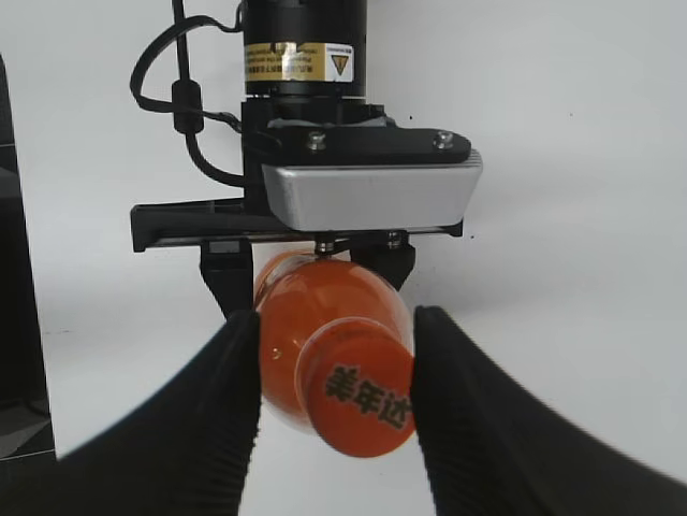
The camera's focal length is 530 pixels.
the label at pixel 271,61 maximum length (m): 0.047
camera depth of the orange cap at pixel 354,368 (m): 0.124
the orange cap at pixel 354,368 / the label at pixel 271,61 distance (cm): 14.6
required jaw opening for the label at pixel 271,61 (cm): 1.3
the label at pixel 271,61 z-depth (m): 0.220
